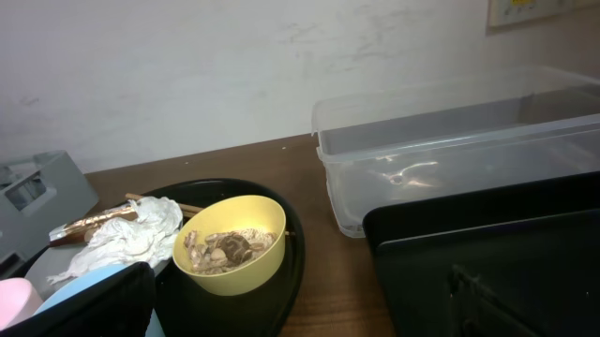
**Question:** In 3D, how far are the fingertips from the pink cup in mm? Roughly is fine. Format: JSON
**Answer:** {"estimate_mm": 260}

